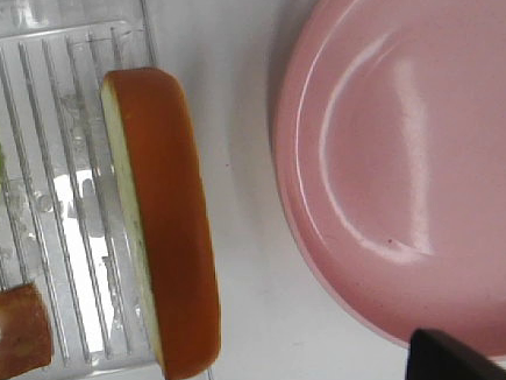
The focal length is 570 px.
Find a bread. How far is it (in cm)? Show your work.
Location: (166, 266)
Endpoints: (138, 69), (198, 373)
Size in pixels = sqrt((198 - 138)^2 + (373 - 69)^2) = 310 px
Actual size: about 9.2 cm
Distance from the camera = focal length * actual size / size in pixels = 570 * 9.2 / 310 = 16.9 cm
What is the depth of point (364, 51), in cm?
28.0
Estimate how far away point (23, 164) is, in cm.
28.1
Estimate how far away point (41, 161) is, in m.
0.282
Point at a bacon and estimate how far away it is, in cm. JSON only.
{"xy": [16, 329], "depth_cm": 28.6}
